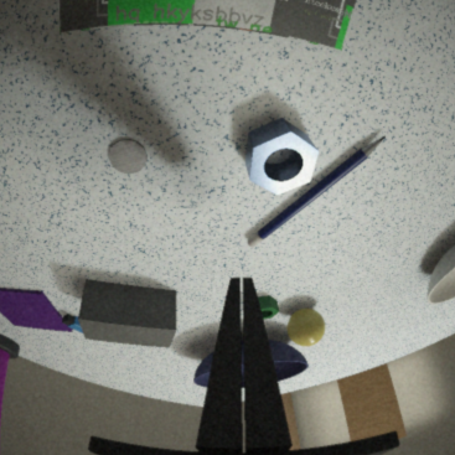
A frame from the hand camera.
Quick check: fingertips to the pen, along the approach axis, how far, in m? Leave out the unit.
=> 0.046
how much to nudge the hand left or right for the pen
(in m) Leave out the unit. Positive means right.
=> 0.044
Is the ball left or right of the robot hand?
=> right
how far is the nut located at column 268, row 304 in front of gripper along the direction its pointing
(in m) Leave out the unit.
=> 0.069
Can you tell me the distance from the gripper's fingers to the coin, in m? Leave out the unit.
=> 0.087
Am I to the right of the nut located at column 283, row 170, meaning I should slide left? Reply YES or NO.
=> NO
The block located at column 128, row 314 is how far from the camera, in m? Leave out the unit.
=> 0.204
